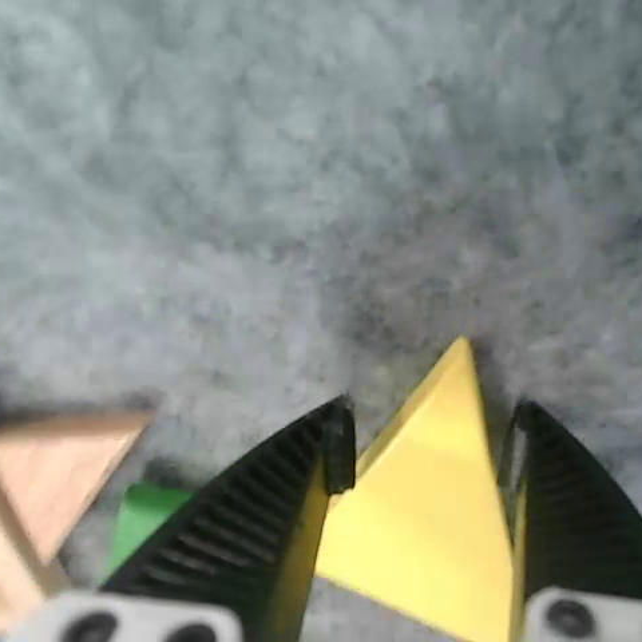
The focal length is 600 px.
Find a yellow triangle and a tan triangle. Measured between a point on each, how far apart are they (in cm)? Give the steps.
Yellow triangle: at (413, 541), depth ≈ 13.2 cm
Tan triangle: at (51, 464), depth ≈ 12.2 cm
Gap in the image plane ≈ 7.6 cm
Depth gap = 13.2 - 12.2 = 1.0 cm
Distance = √(gap in the image plane² + depth gap²) = √(7.6² + 1.0²) = 7.7 cm
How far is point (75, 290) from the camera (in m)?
0.110
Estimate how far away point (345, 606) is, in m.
0.156
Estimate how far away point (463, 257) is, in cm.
10.4
